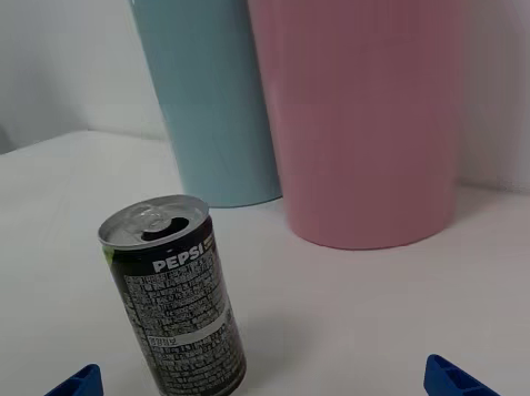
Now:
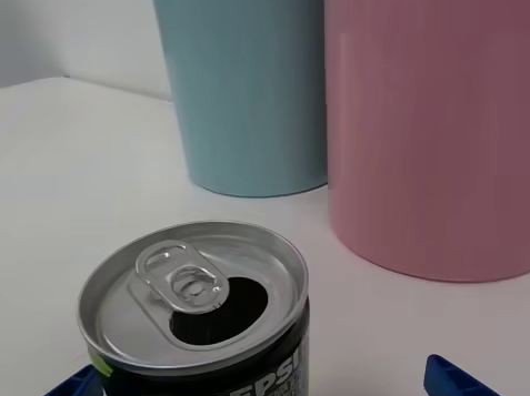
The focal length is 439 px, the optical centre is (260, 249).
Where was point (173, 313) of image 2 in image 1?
[143, 232]
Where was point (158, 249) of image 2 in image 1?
[137, 207]
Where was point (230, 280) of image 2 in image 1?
[172, 218]
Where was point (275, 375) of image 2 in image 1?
[188, 253]
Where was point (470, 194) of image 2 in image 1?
[361, 184]
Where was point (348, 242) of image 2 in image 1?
[295, 230]
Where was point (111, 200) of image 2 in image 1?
hidden
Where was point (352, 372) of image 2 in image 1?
[283, 306]
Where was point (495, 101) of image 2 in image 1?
[361, 121]
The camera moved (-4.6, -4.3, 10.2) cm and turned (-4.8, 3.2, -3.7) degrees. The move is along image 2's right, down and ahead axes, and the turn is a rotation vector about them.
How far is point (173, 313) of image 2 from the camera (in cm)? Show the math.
In image 1: (143, 232)
Lens distortion: small
Corrected for the turn = (143, 232) rotated by (4.8, -3.2, 3.7) degrees = (118, 186)
Disparity in y = 186 - 313 = -127 px
Pixels from centre = 186 - 249 = -63 px
Depth = (focal length × move down - pixels from centre × move ahead) / disparity = (439 × (-4.3) - (-63) × 10.2) / (-127) = (-1887.7 - (-642.6)) / (-127) = -1245.1 / (-127) = 9.8 cm
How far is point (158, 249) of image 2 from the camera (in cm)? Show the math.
In image 1: (137, 207)
Lens distortion: small
Corrected for the turn = (137, 207) rotated by (4.8, -3.2, 3.7) degrees = (113, 159)
Disparity in y = 159 - 249 = -90 px
Pixels from centre = 159 - 249 = -90 px
Depth = (focal length × move down - pixels from centre × move ahead) / disparity = (439 × (-4.3) - (-90) × 10.2) / (-90) = (-1887.7 - (-918)) / (-90) = -969.7 / (-90) = 10.8 cm
